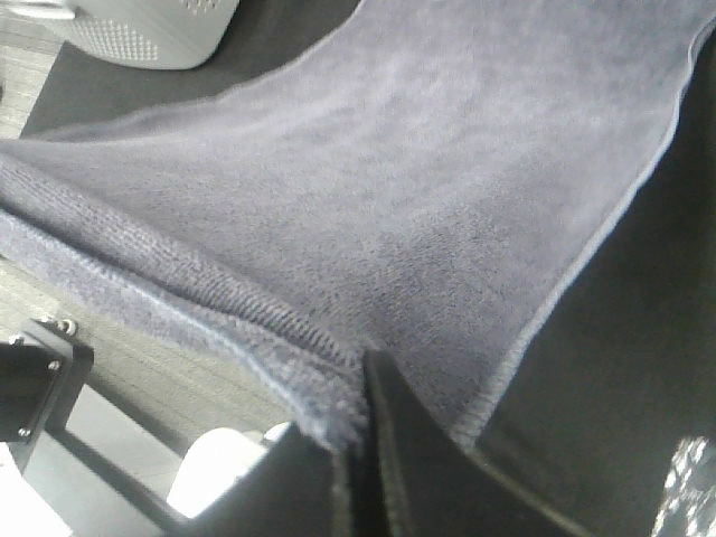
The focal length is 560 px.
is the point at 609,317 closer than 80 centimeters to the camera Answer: Yes
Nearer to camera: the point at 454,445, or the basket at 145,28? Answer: The point at 454,445
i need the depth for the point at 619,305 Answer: About 40.7 centimeters
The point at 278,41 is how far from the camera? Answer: About 59.3 centimeters
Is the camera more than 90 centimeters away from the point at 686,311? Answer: No
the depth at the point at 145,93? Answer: About 65.4 centimeters
